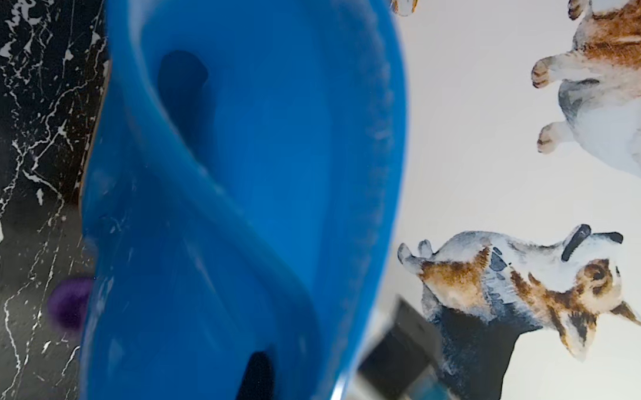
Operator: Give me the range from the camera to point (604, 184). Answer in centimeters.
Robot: About 62.8 cm.
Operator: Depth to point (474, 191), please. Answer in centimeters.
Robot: The depth is 69.1 cm.
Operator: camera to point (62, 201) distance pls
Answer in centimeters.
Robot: The depth is 25.8 cm.
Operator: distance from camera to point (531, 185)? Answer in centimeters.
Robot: It's 66.1 cm away.
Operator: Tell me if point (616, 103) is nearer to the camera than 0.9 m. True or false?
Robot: true
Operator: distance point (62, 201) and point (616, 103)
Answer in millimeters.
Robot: I get 726 mm.
